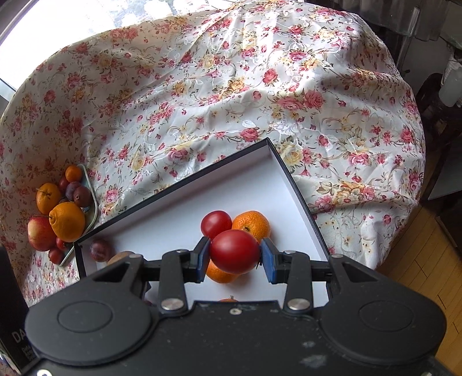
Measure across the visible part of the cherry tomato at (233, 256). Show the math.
Actual size ≈ 2.7 cm
Edges: (231, 273), (238, 229)
Size in pixels = √((238 - 231)² + (273 - 229)²) = 45 px
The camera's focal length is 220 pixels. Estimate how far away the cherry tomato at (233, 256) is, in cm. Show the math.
Depth = focal length · actual size / size in pixels = 220 · 2.7 / 45 = 13.2 cm
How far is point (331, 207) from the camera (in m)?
0.23
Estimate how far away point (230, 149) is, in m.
0.28
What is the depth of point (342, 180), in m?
0.24
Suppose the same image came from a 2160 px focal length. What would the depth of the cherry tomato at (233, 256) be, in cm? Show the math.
Depth = focal length · actual size / size in pixels = 2160 · 2.7 / 45 = 129.6 cm
